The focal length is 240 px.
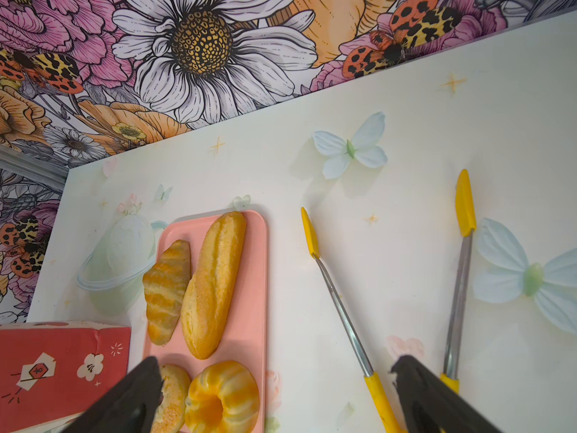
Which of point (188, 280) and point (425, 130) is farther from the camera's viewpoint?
point (188, 280)

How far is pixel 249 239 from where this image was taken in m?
0.375

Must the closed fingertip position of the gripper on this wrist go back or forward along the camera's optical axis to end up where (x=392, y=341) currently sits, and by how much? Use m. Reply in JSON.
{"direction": "forward", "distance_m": 0.178}

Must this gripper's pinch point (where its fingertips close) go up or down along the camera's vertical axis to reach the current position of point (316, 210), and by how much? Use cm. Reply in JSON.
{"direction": "up", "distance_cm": 6.2}

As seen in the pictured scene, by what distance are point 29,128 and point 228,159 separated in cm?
47.5

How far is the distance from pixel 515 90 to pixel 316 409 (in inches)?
16.60

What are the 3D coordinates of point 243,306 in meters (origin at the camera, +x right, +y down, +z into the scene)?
(-0.066, 0.122, 0.346)

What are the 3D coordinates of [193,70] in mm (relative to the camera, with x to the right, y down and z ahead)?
(-154, -218, 391)

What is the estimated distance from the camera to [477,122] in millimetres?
309

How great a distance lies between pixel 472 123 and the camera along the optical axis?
0.310m

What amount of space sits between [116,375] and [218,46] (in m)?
0.493

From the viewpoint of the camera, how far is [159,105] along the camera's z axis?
18.13 inches

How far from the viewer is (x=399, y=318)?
27.5cm

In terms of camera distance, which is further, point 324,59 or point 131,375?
point 324,59

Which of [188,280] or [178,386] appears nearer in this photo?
[178,386]

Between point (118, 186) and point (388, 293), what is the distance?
1.995ft

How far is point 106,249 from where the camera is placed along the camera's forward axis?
51.3 centimetres

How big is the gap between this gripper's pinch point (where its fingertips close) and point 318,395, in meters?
0.239

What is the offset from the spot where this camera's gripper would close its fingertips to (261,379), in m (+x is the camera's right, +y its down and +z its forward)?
(-0.032, 0.143, 0.213)

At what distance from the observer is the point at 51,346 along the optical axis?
286 mm

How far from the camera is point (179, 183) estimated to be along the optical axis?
48.2 centimetres

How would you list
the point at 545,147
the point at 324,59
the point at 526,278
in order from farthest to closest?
the point at 324,59 > the point at 545,147 > the point at 526,278

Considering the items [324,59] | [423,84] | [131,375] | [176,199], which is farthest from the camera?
[176,199]

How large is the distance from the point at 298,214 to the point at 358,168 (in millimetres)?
103

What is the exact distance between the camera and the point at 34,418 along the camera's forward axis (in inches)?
10.26

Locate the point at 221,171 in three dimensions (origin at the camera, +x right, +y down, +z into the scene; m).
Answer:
(-0.126, -0.076, 0.447)

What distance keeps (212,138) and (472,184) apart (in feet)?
1.395
